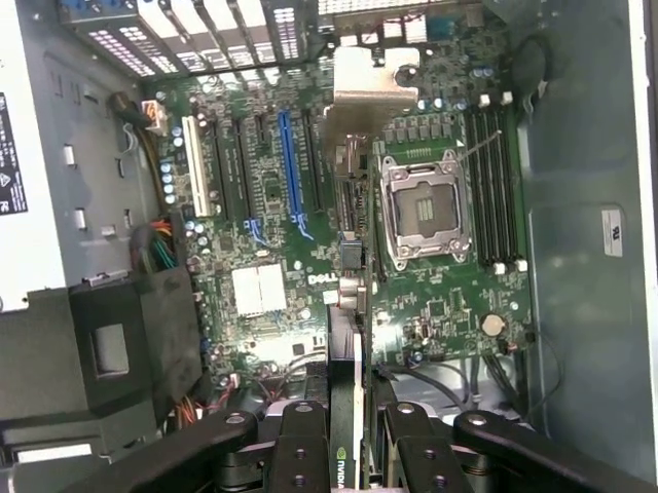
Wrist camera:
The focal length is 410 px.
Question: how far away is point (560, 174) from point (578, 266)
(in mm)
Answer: ~72 millimeters

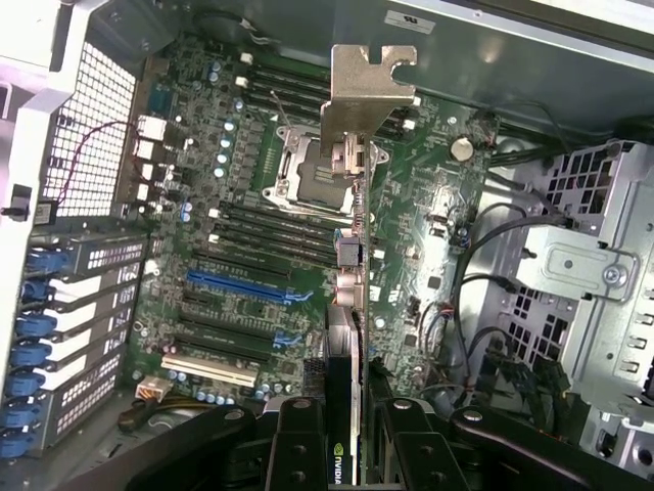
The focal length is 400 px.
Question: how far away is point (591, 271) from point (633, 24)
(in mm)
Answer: ~163 millimeters

